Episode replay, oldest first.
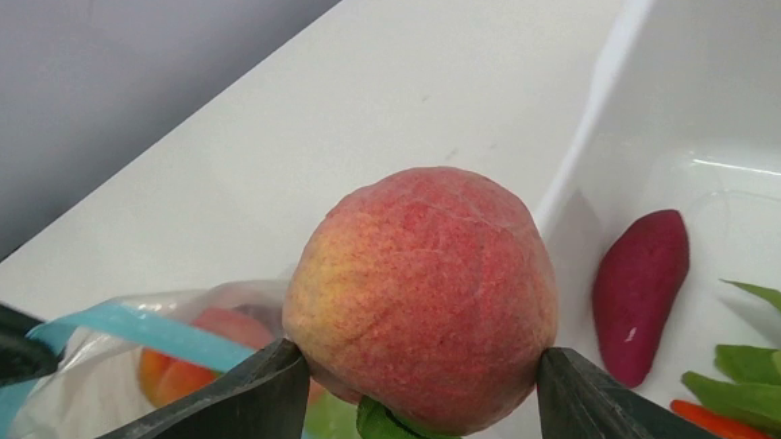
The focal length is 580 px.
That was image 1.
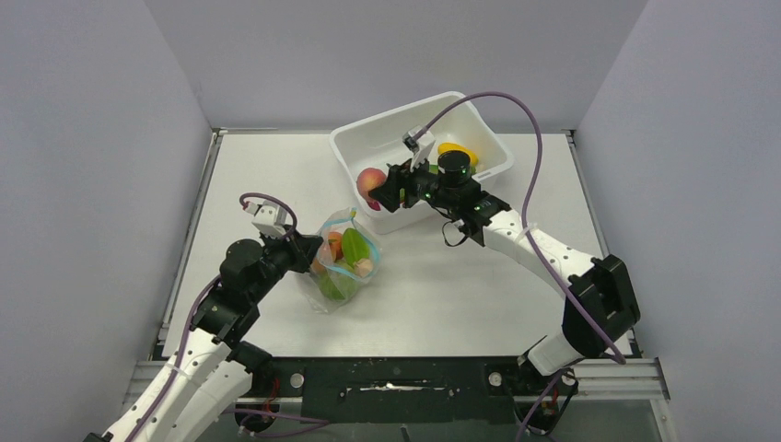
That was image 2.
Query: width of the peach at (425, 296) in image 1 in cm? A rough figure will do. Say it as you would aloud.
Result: Six centimetres
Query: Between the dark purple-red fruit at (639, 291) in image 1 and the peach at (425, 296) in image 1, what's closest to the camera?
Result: The peach
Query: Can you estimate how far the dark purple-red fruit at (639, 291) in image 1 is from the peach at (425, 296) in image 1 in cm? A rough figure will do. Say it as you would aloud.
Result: Twenty-six centimetres
